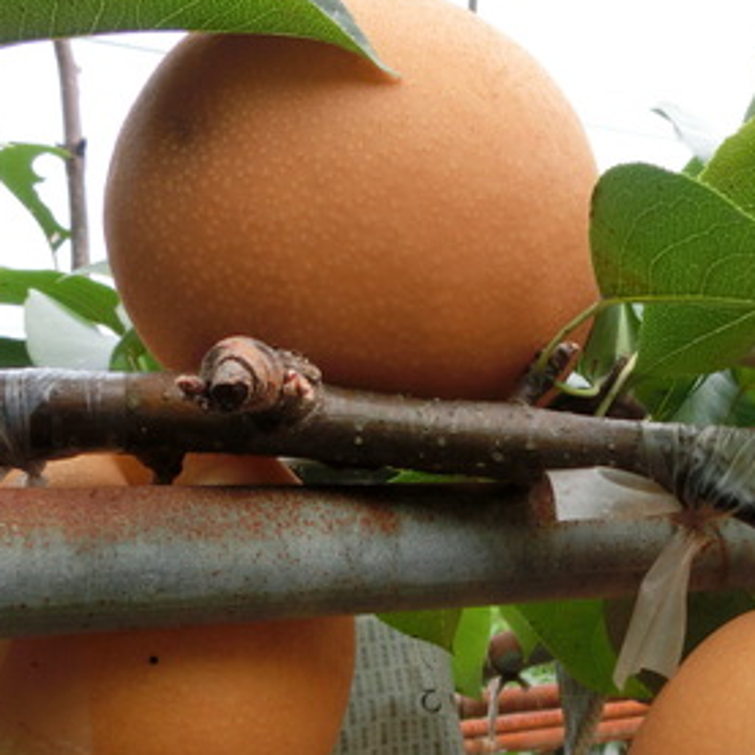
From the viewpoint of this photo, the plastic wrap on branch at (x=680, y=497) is 27cm away.
